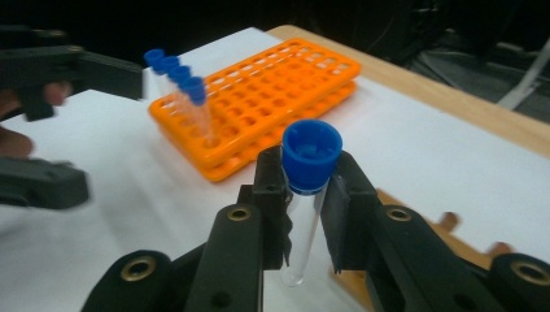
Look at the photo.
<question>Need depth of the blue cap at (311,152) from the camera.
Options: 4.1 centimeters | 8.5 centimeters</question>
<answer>8.5 centimeters</answer>
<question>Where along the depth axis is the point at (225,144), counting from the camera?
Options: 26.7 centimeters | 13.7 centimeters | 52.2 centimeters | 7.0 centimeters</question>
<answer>26.7 centimeters</answer>
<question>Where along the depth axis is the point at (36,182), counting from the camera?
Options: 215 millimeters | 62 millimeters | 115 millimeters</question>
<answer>115 millimeters</answer>
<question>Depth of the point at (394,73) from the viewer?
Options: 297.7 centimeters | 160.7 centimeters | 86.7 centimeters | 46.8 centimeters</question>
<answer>46.8 centimeters</answer>
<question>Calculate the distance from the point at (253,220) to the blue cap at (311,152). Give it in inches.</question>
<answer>1.1 inches</answer>
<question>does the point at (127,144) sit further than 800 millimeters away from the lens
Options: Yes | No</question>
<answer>No</answer>
